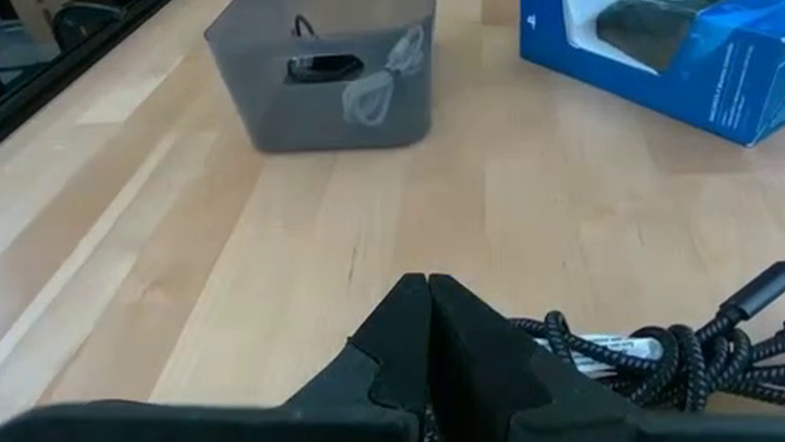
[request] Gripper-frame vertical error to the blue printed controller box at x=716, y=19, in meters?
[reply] Move 0.046 meters up.
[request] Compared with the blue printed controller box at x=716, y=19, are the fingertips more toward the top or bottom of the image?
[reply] The fingertips are closer to the bottom edge than the blue printed controller box at x=716, y=19.
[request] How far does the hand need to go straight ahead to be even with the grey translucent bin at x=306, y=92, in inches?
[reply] Roughly 9.3 inches.
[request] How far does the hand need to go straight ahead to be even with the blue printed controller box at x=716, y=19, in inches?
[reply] Roughly 8.9 inches.
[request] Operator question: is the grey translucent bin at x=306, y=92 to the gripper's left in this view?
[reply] Yep
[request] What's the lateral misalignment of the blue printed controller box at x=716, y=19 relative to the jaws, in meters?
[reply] It's 0.179 meters right.
